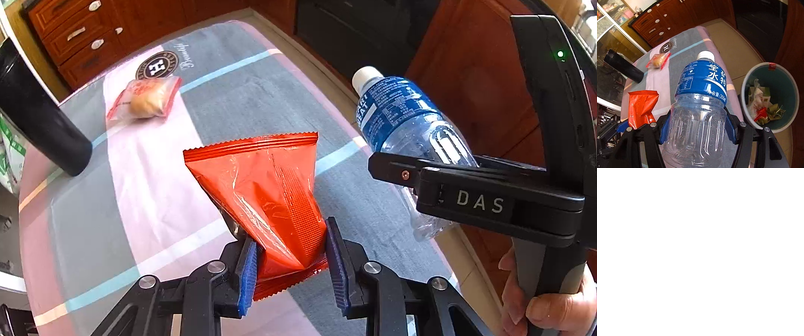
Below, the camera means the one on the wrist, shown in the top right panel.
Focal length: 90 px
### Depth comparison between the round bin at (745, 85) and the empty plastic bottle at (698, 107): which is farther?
the round bin

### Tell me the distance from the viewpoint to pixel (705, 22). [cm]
113.7cm

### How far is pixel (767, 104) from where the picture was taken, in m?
0.272m

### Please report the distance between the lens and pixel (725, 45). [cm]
89.4cm

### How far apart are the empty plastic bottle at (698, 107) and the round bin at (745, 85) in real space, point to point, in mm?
227mm

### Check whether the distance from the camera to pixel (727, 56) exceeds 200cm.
no

